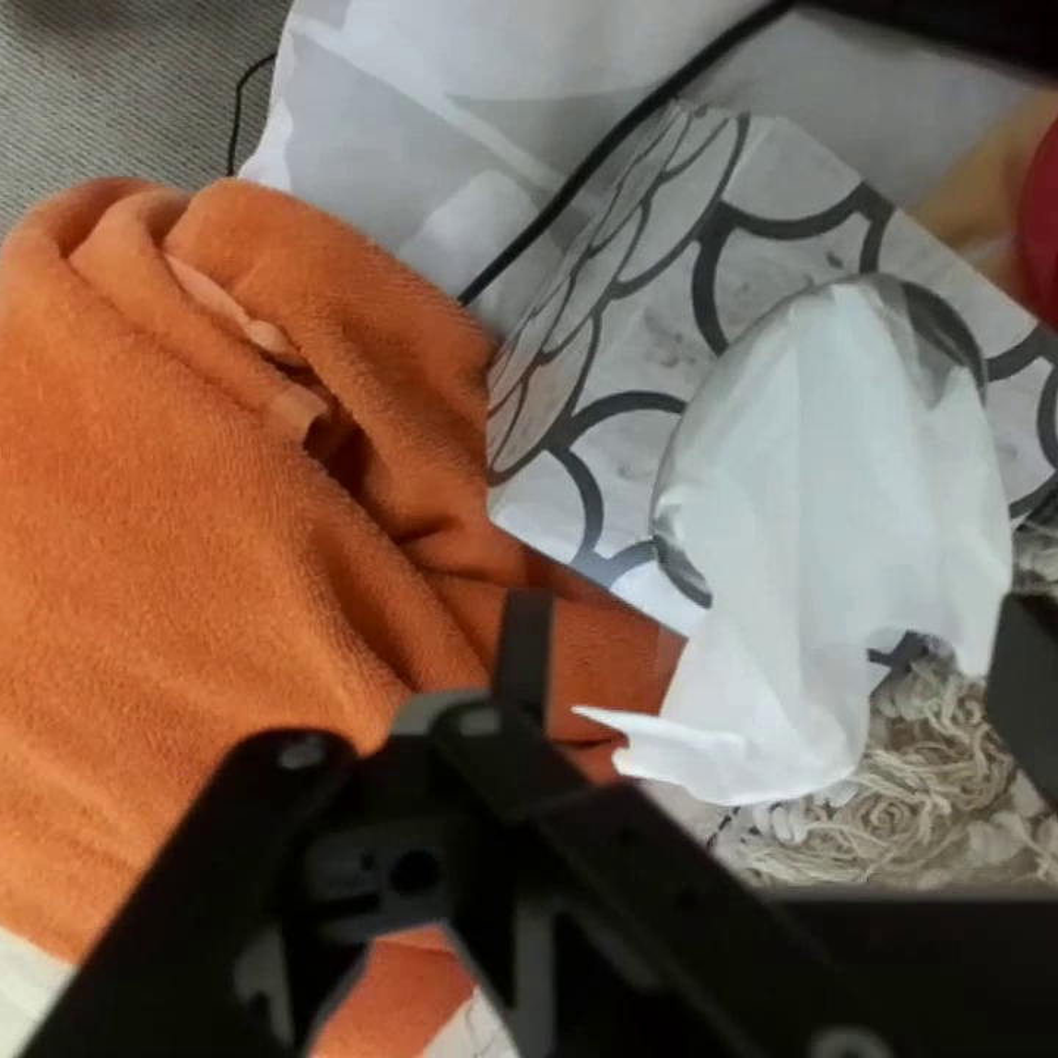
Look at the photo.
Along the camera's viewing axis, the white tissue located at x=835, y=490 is 21.2 cm out.
